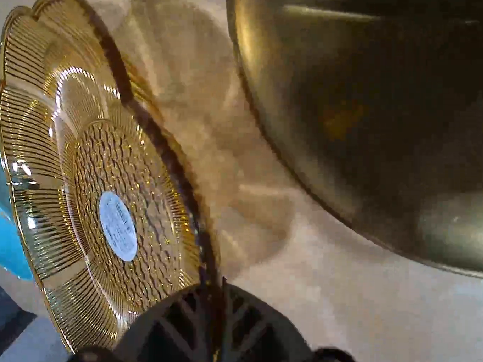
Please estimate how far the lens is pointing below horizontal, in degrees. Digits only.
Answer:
47
